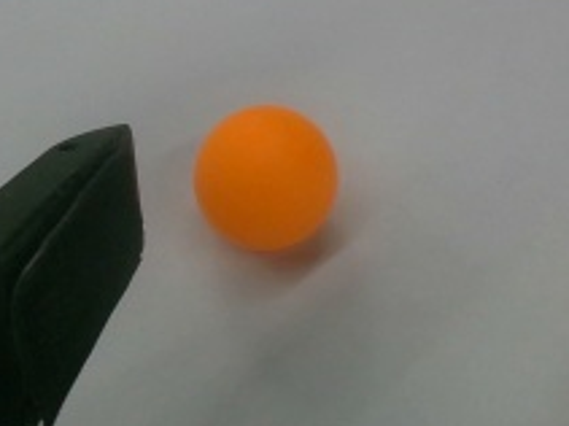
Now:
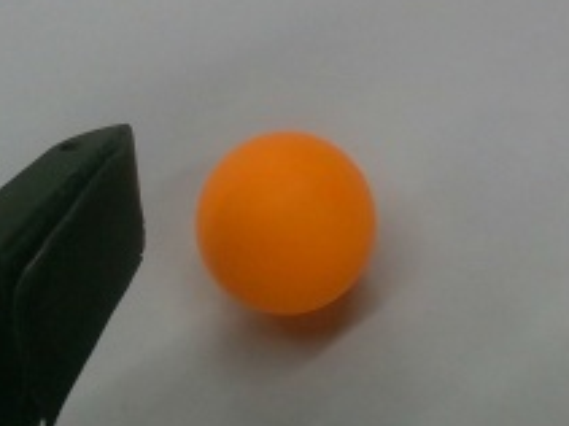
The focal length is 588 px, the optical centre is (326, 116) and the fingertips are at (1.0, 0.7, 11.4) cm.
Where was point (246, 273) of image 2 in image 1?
[236, 217]
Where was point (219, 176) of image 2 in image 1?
[210, 144]
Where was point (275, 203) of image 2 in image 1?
[257, 161]
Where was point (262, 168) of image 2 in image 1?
[246, 135]
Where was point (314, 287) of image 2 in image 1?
[290, 227]
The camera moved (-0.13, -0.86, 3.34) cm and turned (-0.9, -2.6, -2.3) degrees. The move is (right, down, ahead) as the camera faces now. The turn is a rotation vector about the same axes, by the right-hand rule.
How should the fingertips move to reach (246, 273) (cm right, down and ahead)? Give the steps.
In image 1: (236, 217)
Lens distortion: small
Without the rotation = (236, 217) rotated by (0.9, 2.6, 2.3) degrees = (260, 204)
Disparity in y = 204 − 273 = -69 px
Pixels from centre = 204 − 116 = 88 px
Depth = (focal length × move down − pixels from centre × move ahead) ÷ disparity = (588 × (-0.86) − 88 × 3.34) ÷ (-69) = (-505.68 − 293.92) ÷ (-69) = -799.6 ÷ (-69) = 11.6 cm
Right of the camera = (x − centre x) × depth ÷ focal length = (246 − 326) × 11.6 ÷ 588 = -1.6 cm
Down from the camera = (y − centre y) × depth ÷ focal length = (273 − 116) × 11.6 ÷ 588 = 3.1 cm
Offset = (right, down, depth) − fingertips = (-1.6, 3.1, 11.6) − (1.0, 0.7, 11.4) = (-2.6, 2.4, 0.2) cm
If I closed now, would that point be between the fingertips? no
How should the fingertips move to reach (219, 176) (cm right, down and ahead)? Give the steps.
In image 1: (210, 144)
Lens distortion: small
Without the rotation = (210, 144) rotated by (0.9, 2.6, 2.3) degrees = (237, 130)
Disparity in y = 130 − 176 = -46 px
Pixels from centre = 130 − 116 = 14 px
Depth = (focal length × move down − pixels from centre × move ahead) ÷ disparity = (588 × (-0.86) − 14 × 3.34) ÷ (-46) = (-505.68 − 46.76) ÷ (-46) = -552.44 ÷ (-46) = 12.0 cm
Right of the camera = (x − centre x) × depth ÷ focal length = (219 − 326) × 12.0 ÷ 588 = -2.2 cm
Down from the camera = (y − centre y) × depth ÷ focal length = (176 − 116) × 12.0 ÷ 588 = 1.2 cm
Offset = (right, down, depth) − fingertips = (-2.2, 1.2, 12.0) − (1.0, 0.7, 11.4) = (-3.2, 0.5, 0.6) cm
If I closed now, would that point be between the fingertips? maybe
